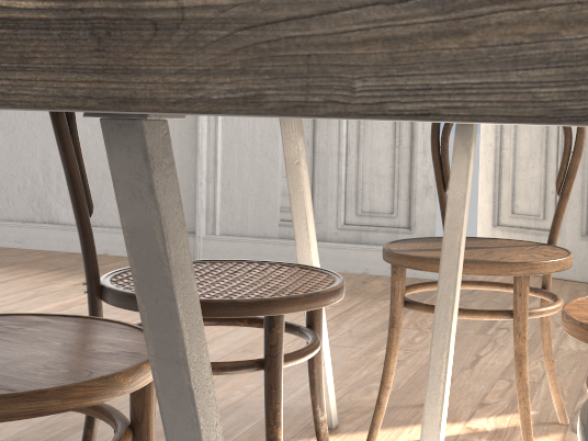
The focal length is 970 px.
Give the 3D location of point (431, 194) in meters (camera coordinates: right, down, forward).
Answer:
(0.64, -0.12, 4.50)

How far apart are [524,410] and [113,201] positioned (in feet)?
11.2

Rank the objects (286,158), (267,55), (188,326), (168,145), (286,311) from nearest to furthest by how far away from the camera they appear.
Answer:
1. (267,55)
2. (168,145)
3. (188,326)
4. (286,311)
5. (286,158)

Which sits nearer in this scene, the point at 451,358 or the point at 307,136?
the point at 451,358

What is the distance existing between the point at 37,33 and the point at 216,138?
466 centimetres

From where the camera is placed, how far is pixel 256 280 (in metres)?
1.81

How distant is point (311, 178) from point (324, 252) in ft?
1.21

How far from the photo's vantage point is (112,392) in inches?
44.8

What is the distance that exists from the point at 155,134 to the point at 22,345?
0.62 m

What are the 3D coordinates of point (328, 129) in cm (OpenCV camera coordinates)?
(17, -43, 466)

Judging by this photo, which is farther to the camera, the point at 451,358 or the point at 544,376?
the point at 544,376

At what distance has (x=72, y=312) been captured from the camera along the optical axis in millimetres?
3698

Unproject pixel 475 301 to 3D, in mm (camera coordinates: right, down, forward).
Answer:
(746, 332, 3972)

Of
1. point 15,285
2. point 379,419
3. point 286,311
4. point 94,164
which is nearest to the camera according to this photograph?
point 286,311

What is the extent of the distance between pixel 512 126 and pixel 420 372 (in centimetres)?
212

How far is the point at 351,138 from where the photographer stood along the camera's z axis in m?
4.64

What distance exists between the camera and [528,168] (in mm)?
4627

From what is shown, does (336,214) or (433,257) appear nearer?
(433,257)

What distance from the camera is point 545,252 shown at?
85.9 inches

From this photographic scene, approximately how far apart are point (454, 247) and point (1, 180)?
4.00 metres

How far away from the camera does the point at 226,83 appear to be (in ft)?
0.67

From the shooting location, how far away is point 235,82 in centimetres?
20

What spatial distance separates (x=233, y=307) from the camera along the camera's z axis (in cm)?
158
